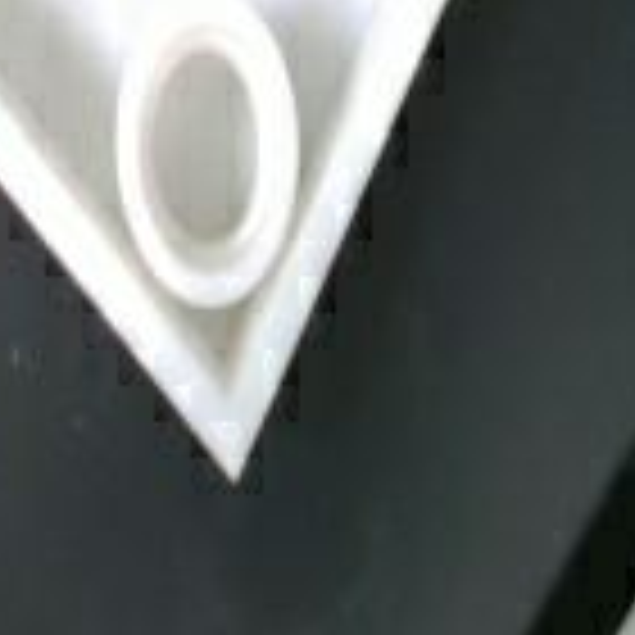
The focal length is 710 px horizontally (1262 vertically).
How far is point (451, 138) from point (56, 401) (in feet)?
0.310

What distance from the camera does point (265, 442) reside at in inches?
6.44

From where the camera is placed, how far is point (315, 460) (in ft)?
0.545

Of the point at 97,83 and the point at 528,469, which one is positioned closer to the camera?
the point at 97,83

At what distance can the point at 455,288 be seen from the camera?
6.68 inches

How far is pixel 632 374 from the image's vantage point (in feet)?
0.590

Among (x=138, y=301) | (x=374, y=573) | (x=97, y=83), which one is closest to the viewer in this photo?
(x=138, y=301)

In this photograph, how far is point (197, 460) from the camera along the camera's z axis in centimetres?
16.1

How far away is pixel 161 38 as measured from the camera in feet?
0.418

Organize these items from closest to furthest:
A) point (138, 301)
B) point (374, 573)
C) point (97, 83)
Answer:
point (138, 301) → point (97, 83) → point (374, 573)

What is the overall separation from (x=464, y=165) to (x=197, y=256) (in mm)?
65

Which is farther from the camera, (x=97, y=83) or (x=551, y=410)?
(x=551, y=410)

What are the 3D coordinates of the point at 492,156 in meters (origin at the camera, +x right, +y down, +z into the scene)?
(0.041, -0.021, 0.169)

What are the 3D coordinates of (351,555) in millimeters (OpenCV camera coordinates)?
(8, 32, 169)

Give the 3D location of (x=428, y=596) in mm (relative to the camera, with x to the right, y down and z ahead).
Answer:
(27, 38, 174)

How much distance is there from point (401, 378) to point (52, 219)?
0.267ft

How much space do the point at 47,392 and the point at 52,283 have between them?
13mm

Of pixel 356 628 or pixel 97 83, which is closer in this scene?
pixel 97 83

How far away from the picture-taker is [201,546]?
0.162m

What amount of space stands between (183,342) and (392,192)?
0.190 ft

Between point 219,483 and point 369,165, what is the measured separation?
0.057m

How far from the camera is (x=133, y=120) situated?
127 mm

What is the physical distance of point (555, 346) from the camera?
6.90 inches
